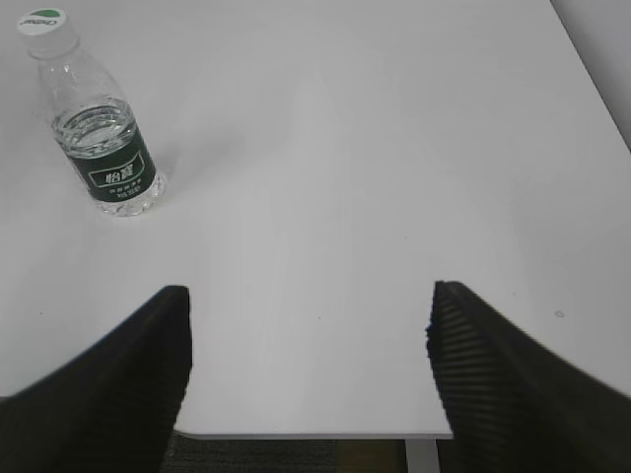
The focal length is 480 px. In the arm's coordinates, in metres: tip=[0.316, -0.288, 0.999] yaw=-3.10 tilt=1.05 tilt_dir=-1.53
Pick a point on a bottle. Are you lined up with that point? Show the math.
Bottle: pixel (91, 117)
Where the gripper would land if it went straight down: (306, 472)
Gap right in the image: about -0.155 m
Gap up in the image: about 0.218 m
Image right, in the arm's axes = (cos(yaw), sin(yaw)) = (cos(-3.10), sin(-3.10)) = (-0.999, -0.042)
Image up, in the arm's axes = (-sin(yaw), cos(yaw)) = (0.042, -0.999)
Move = gap right * image right + gap up * image up = -0.155 * (-0.999, -0.042) + 0.218 * (0.042, -0.999) = (0.164, -0.211) m
New position = tip + move = (0.316, -0.288) + (0.164, -0.211) = (0.480, -0.499) m
Length of the move = sqrt(0.164^2 + (-0.211)^2) = 0.267 m
Lined up (within 0.02 m)? 0.267 >= 0.02, so no
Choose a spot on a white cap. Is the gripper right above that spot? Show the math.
White cap: pixel (49, 34)
Where the gripper would land if it went straight down: (306, 472)
Gap right in the image: about -0.161 m
Gap up in the image: about 0.225 m
Image right, in the arm's axes = (cos(yaw), sin(yaw)) = (cos(-3.10), sin(-3.10)) = (-0.999, -0.042)
Image up, in the arm's axes = (-sin(yaw), cos(yaw)) = (0.042, -0.999)
Move = gap right * image right + gap up * image up = -0.161 * (-0.999, -0.042) + 0.225 * (0.042, -0.999) = (0.170, -0.218) m
New position = tip + move = (0.316, -0.288) + (0.170, -0.218) = (0.486, -0.506) m
Length of the move = sqrt(0.170^2 + (-0.218)^2) = 0.276 m
Lined up (within 0.02 m)? 0.276 >= 0.02, so no
